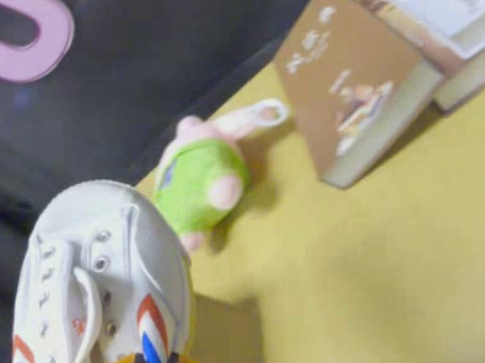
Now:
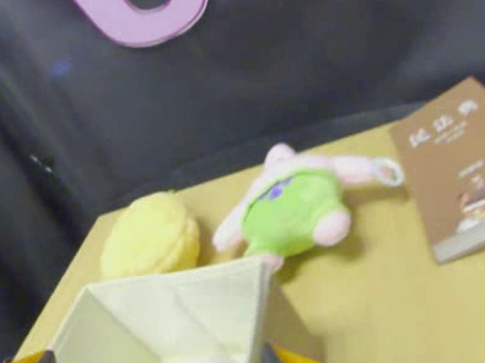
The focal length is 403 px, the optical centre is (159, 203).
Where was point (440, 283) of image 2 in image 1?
[350, 209]
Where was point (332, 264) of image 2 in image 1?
[254, 219]
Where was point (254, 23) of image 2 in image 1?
[123, 14]
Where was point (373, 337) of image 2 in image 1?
[301, 283]
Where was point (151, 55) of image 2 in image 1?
[55, 80]
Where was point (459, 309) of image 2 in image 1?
[377, 232]
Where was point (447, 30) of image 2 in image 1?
out of view
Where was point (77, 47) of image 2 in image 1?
out of view
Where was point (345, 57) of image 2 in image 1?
[215, 10]
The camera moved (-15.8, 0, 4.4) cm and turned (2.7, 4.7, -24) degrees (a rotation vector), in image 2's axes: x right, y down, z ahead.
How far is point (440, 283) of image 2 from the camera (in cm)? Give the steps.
Match in image 1: (350, 209)
Lens distortion: too large to triangulate
Depth ≈ 35.0 cm
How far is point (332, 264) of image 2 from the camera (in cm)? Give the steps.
Match in image 1: (254, 219)
Lens distortion: too large to triangulate
Depth ≈ 45.8 cm
